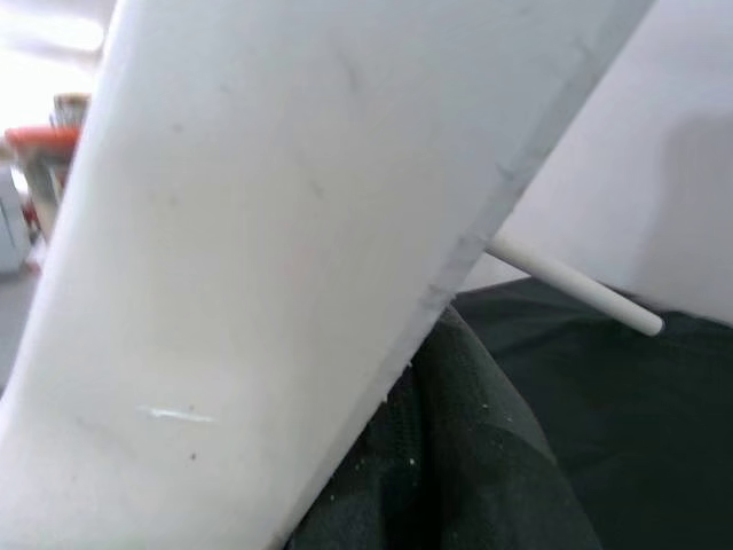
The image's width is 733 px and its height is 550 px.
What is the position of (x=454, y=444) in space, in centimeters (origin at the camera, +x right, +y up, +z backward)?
(1.1, -2.2, -6.0)

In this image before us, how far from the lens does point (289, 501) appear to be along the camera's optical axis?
64mm

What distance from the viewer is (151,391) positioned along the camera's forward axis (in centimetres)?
6.3

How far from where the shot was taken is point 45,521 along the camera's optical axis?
72 mm

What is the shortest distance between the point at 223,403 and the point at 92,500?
0.097ft

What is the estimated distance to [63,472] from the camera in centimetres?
6.9

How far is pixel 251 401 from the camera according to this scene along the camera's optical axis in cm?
6.1

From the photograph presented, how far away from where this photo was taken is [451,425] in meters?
0.061

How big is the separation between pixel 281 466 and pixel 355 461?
10mm

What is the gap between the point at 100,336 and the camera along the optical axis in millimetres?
62

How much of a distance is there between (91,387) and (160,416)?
10mm

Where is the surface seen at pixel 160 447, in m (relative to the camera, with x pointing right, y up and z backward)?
(-0.029, -0.024, -0.065)

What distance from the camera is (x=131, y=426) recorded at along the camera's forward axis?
0.210 ft

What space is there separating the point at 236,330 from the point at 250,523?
0.028 m

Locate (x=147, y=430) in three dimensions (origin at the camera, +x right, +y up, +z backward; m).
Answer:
(-0.031, -0.021, -0.064)

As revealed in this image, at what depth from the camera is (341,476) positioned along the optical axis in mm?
62
